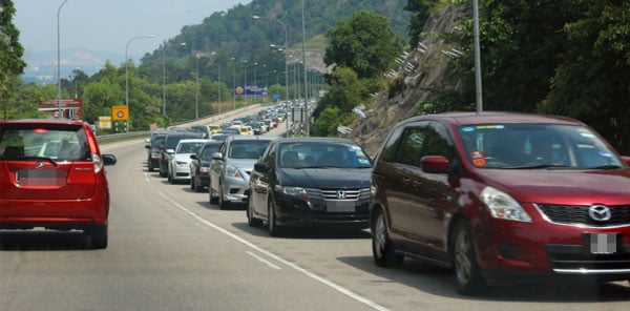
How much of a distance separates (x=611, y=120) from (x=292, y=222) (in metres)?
12.8

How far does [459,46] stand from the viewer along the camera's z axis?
39.9m

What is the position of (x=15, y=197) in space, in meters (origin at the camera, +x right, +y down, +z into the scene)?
(-3.86, 0.53, 15.22)

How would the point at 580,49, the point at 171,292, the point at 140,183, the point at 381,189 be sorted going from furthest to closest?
the point at 140,183, the point at 580,49, the point at 381,189, the point at 171,292

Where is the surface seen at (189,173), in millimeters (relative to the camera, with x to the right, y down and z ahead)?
(-4272, 626, 40281)

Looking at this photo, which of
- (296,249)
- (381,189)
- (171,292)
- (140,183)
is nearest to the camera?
(171,292)

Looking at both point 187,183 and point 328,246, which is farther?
point 187,183

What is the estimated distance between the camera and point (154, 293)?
11359mm

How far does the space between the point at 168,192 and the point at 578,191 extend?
974 inches

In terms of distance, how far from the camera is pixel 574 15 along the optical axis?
33.8 meters

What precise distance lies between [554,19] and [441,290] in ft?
82.3

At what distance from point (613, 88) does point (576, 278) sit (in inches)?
689

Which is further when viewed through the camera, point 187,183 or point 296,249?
point 187,183

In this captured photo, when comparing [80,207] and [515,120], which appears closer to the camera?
[515,120]

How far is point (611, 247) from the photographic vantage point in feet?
33.2

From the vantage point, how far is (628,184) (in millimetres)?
10680

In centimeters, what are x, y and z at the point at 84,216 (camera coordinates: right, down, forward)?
(-299, 80, 1534)

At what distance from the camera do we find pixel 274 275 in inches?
507

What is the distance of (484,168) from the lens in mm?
11117

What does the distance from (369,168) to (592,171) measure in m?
7.95

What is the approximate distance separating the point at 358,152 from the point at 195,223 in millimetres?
3760

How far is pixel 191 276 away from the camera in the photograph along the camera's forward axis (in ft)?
42.0

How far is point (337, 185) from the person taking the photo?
17.5 m
